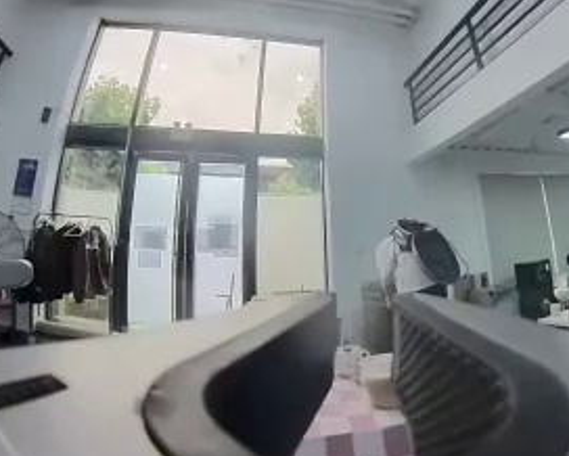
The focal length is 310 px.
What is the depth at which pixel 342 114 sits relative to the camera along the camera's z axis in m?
4.08

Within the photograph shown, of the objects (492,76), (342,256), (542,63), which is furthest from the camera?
(342,256)

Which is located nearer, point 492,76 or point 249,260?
point 492,76

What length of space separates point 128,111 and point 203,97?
1062mm

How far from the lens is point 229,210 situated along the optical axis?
13.538 ft

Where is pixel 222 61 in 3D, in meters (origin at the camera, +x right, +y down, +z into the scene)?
(-1.007, -2.387, 4.301)

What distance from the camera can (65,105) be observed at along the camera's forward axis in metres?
3.80

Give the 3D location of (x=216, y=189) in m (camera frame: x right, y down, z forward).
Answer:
(-0.882, -0.476, 4.137)

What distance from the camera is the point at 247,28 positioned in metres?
4.19

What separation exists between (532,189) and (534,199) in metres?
0.19

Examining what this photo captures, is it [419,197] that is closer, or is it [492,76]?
[492,76]

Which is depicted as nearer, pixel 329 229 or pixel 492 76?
pixel 492 76

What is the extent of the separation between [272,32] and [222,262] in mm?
3367

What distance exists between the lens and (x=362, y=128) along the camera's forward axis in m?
4.08

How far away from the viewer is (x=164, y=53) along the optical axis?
4222mm

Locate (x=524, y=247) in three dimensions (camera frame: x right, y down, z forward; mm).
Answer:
(3764, 519, 4249)

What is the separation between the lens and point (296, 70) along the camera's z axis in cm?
438.4

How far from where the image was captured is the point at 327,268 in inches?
159.09

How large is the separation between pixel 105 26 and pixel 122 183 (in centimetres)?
260.6

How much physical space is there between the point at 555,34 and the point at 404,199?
2772 millimetres

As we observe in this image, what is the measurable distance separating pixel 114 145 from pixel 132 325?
224.4cm

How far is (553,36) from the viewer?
59.09 inches

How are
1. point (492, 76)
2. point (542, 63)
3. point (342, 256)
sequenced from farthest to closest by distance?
point (342, 256) → point (492, 76) → point (542, 63)
